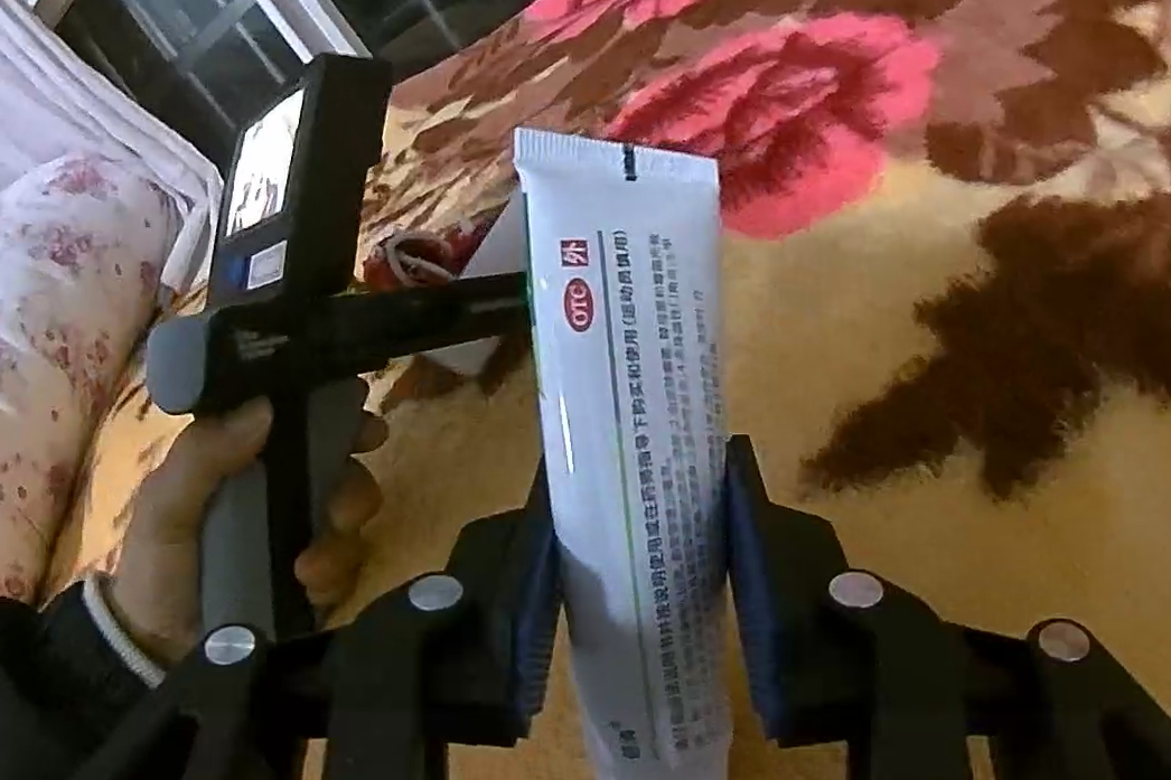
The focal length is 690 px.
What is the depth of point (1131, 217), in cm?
14.6
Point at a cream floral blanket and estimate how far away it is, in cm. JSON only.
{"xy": [1131, 290], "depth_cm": 13.0}
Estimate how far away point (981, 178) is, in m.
0.217
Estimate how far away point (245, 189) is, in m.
0.202
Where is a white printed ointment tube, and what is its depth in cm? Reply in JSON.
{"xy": [620, 224], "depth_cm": 9.7}
